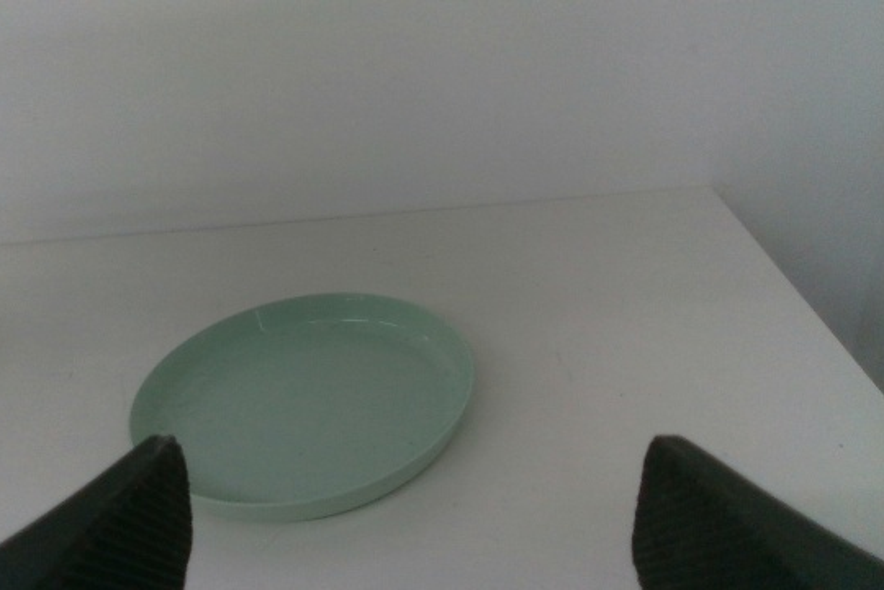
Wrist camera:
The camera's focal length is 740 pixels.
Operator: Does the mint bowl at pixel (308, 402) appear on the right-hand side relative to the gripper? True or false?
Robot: false
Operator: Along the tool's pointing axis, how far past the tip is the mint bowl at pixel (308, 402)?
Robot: about 26 cm
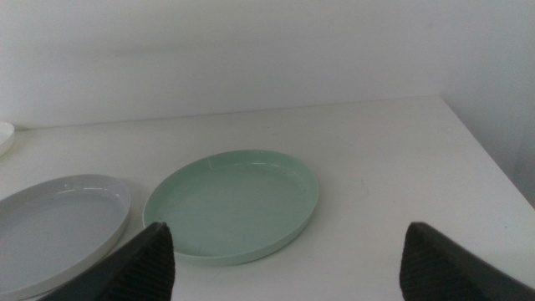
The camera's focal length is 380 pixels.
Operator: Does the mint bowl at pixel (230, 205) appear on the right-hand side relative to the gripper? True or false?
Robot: false
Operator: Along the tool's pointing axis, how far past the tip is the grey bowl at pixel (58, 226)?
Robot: about 25 cm
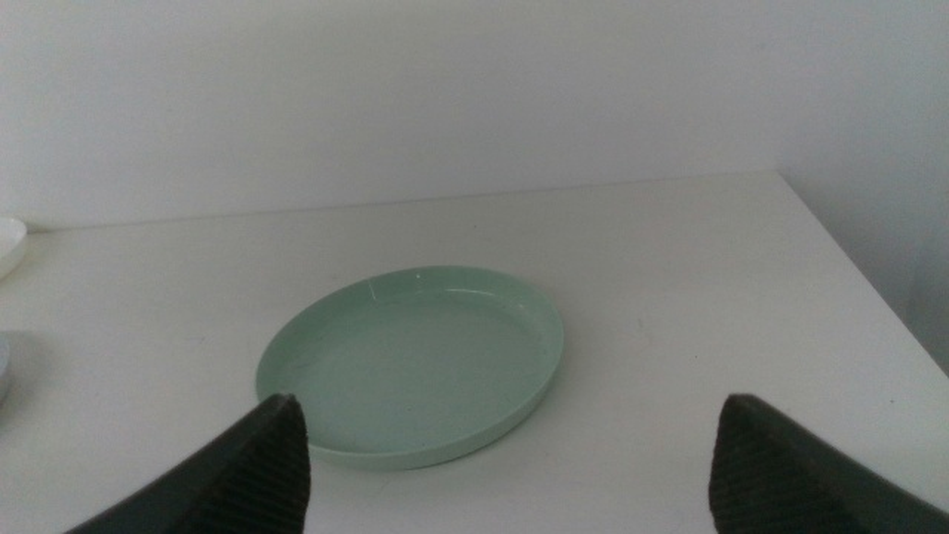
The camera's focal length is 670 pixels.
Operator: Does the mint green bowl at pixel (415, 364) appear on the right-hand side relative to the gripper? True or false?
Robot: false
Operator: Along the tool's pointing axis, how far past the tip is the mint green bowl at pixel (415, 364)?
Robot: about 26 cm
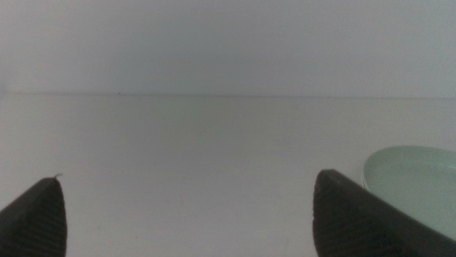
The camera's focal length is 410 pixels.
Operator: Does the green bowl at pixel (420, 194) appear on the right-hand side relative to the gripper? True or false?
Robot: true
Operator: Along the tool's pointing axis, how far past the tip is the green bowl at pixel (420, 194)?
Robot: about 26 cm
